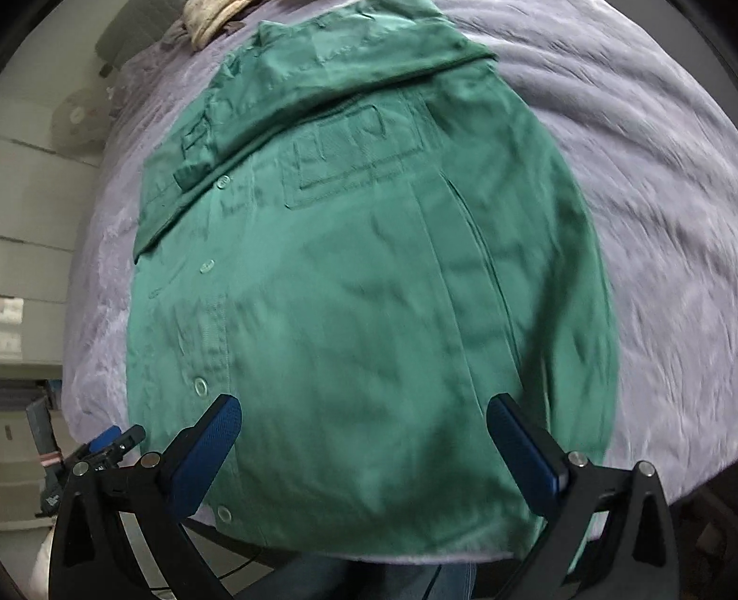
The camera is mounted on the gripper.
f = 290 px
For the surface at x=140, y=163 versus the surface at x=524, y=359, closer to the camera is the surface at x=524, y=359.
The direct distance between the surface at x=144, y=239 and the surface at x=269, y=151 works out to 25 centimeters.
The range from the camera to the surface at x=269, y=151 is 25 centimeters.
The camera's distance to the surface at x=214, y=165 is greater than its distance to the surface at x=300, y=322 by 9 centimeters.
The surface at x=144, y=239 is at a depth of 33 centimeters.
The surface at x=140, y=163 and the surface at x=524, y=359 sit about 71 centimeters from each other.
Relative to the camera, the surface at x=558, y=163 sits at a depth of 13 centimeters.
